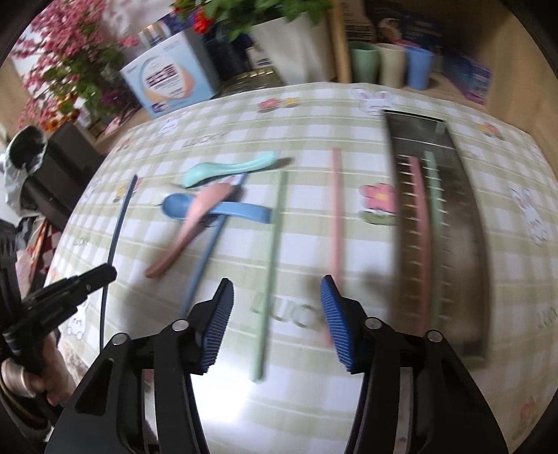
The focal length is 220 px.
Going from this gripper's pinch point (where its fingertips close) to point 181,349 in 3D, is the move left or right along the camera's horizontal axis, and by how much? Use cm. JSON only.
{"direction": "left", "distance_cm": 3.5}

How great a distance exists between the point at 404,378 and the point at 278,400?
107mm

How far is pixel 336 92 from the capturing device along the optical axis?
329 mm

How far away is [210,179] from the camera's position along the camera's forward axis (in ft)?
0.931

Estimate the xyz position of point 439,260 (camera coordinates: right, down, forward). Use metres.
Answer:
(0.157, 0.027, 0.161)

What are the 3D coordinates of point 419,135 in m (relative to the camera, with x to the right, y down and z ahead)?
(0.198, -0.133, 0.227)

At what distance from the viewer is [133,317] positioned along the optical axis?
208 mm

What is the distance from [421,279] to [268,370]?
0.511ft

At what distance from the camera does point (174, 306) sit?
0.669 ft

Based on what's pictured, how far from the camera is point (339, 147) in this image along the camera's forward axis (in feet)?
0.849

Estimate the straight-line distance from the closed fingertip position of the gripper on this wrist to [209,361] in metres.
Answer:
0.066

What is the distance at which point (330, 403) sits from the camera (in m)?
0.129

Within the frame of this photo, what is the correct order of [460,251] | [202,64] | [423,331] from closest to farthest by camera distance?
1. [423,331]
2. [460,251]
3. [202,64]

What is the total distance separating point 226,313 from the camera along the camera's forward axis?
0.102m

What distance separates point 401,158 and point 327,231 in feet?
0.473

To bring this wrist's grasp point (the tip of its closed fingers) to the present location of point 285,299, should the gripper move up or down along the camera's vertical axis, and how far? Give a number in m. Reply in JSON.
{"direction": "down", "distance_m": 0.023}

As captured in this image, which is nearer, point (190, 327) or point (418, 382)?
point (418, 382)

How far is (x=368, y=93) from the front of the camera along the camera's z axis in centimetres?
31.1

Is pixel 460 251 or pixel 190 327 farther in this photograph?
pixel 460 251

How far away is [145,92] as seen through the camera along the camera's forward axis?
1.607 feet

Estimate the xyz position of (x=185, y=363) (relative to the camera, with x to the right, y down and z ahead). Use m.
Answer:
(-0.032, 0.046, 0.061)

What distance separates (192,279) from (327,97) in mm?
366

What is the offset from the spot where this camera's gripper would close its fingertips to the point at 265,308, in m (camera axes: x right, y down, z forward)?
(-0.010, 0.031, 0.054)

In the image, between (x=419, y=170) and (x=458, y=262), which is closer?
(x=458, y=262)

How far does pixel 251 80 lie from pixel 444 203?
23.18 inches

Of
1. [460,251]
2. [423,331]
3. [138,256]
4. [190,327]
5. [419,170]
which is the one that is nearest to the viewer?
[190,327]

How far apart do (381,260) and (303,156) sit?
0.161m
